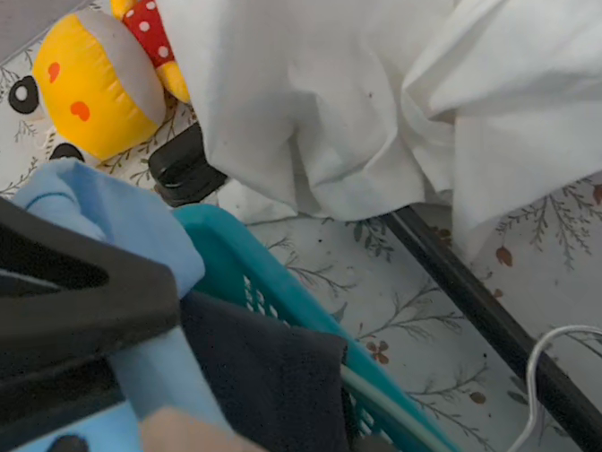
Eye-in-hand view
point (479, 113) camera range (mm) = 364
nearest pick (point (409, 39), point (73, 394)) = point (73, 394)
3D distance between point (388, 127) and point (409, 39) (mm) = 52
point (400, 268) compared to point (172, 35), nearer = point (172, 35)
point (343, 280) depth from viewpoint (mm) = 411
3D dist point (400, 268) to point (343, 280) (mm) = 37
